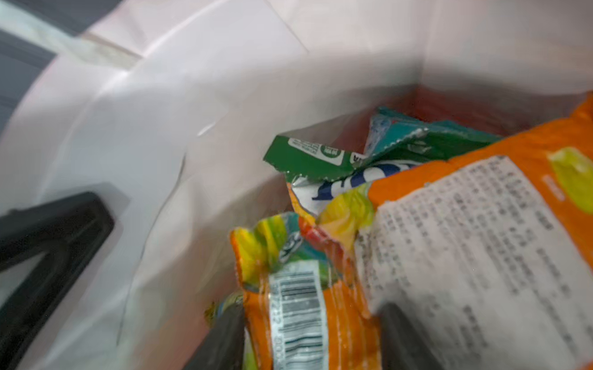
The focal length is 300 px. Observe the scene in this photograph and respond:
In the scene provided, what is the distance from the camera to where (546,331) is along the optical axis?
7.2 centimetres

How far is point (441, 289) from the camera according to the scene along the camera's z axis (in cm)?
8.2

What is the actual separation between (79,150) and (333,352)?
0.089 m

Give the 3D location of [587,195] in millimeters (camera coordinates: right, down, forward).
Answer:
(79, 3, 77)

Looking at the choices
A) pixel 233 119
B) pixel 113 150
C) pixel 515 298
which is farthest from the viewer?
pixel 233 119

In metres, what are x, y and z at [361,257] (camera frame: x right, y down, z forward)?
(0.020, 0.020, 0.093)

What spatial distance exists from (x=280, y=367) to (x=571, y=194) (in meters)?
0.090

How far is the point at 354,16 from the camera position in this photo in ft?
0.320

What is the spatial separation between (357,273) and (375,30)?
0.257 feet

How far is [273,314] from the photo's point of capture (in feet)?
0.294

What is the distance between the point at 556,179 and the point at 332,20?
0.081 metres

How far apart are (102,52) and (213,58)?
1.20 inches

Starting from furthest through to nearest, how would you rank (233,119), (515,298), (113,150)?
(233,119) → (113,150) → (515,298)

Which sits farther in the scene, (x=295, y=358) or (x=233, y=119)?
(x=233, y=119)

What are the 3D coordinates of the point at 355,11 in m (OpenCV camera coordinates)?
(0.020, -0.055, 0.096)

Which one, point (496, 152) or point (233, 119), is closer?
point (496, 152)

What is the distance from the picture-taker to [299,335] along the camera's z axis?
8.8 cm

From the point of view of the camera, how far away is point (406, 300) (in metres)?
0.085

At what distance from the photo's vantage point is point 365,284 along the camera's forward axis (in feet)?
0.297

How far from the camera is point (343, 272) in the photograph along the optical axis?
9.3 centimetres

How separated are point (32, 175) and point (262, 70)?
7.1 centimetres

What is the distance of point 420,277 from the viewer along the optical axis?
84mm

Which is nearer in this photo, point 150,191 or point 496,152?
point 496,152
